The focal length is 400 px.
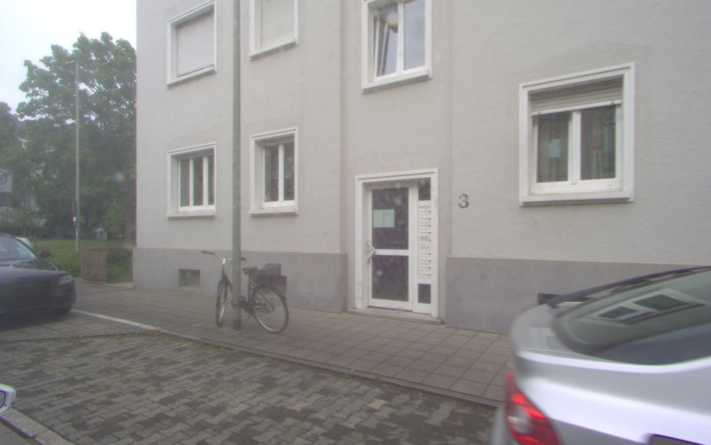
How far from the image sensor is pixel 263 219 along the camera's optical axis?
26.5 feet

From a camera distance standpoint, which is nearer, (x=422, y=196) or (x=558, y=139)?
(x=558, y=139)

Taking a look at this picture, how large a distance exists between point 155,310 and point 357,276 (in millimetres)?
3863

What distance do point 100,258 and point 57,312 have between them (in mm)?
5006

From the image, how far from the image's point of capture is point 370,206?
7.12 metres

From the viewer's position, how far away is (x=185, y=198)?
33.2 ft

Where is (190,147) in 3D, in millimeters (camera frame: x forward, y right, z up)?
(9446, -3853, 1690)

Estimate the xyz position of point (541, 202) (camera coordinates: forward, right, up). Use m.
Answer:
(5.19, 2.46, 0.26)

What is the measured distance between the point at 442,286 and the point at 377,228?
1.61 metres

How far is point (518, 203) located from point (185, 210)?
783 cm

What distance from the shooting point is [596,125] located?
533 cm

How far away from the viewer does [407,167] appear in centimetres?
646

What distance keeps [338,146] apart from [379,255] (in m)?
1.98

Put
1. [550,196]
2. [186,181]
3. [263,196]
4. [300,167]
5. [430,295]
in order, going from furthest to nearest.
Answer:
[186,181] > [263,196] > [300,167] > [430,295] > [550,196]

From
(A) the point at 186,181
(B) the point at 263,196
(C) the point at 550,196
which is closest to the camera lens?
(C) the point at 550,196

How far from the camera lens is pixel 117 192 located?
38.0 metres

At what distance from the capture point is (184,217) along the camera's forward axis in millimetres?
9527

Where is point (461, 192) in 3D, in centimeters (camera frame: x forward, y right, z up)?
(583, 158, 43)

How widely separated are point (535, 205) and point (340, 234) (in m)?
3.26

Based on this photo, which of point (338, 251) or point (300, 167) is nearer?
point (338, 251)

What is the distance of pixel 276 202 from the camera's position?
8.20m

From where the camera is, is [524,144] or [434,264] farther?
[434,264]

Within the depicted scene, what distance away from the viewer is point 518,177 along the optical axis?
541 centimetres
